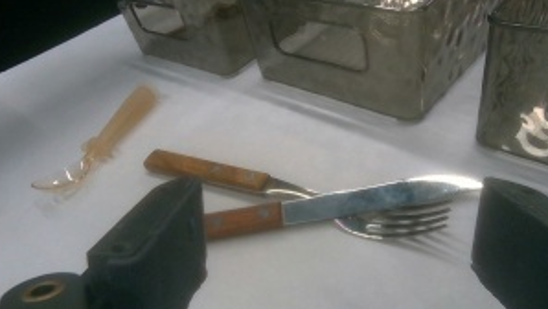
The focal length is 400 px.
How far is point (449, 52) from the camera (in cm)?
25.6
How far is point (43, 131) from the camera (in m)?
0.349
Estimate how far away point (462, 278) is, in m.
0.180
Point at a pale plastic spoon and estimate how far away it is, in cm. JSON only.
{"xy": [138, 103], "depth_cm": 33.4}
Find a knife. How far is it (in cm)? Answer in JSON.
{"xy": [425, 190], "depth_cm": 21.8}
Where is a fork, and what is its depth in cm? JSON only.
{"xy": [411, 221], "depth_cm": 20.6}
